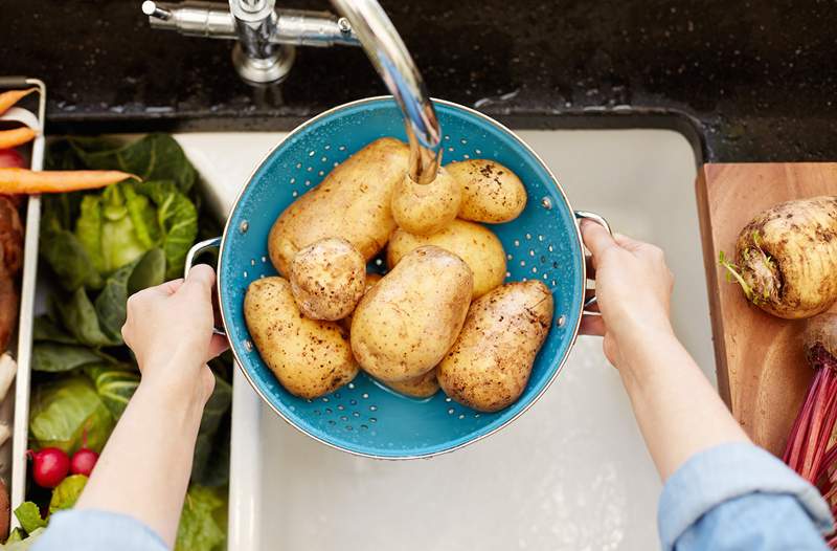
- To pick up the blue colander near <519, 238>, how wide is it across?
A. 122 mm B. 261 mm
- B. 261 mm
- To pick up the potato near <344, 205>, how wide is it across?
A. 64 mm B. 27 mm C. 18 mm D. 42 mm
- A. 64 mm
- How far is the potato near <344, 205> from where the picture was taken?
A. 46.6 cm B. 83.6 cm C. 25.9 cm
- B. 83.6 cm
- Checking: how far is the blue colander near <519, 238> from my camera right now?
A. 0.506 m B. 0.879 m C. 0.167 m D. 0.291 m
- B. 0.879 m
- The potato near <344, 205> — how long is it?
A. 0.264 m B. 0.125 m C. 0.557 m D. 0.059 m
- B. 0.125 m
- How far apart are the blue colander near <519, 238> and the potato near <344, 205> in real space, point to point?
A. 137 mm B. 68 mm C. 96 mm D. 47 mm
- A. 137 mm
